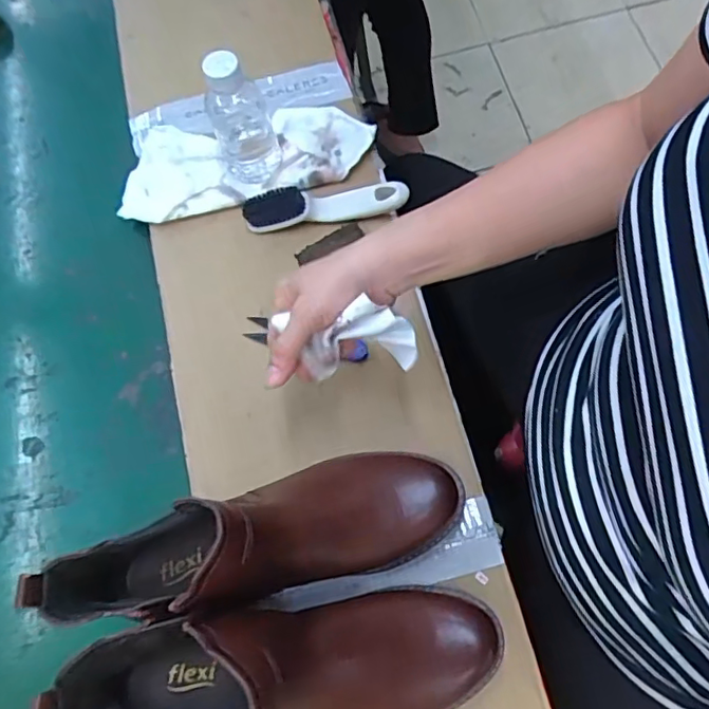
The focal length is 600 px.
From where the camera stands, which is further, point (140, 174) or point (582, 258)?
point (140, 174)

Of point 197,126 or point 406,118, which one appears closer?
point 197,126

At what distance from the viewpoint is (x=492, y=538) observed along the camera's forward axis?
0.50m

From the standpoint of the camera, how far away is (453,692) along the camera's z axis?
429 millimetres

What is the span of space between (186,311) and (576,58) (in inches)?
57.16

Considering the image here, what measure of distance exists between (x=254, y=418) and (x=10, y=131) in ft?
1.64

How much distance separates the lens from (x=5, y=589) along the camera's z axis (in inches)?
22.13

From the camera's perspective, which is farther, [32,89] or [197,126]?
[32,89]

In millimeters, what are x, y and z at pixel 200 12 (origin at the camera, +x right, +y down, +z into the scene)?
(-200, -447, 803)

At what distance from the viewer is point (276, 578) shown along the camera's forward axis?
16.51 inches

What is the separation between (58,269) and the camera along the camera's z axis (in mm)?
669

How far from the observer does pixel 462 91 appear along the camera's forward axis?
5.102 ft

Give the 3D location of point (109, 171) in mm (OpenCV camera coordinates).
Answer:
(-314, -235, 796)

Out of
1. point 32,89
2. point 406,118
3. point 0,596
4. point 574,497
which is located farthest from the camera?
point 406,118

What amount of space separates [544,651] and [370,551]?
229 mm

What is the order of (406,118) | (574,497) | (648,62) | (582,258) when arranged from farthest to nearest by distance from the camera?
(648,62)
(406,118)
(582,258)
(574,497)

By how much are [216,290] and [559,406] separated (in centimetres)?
36.5

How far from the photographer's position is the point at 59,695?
34.4 centimetres

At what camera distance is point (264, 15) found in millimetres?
826

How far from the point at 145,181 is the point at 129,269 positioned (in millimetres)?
96

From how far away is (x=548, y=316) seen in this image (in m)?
0.52

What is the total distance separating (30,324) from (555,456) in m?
0.55

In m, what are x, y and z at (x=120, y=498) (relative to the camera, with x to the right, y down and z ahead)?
(-0.218, 0.135, 0.577)
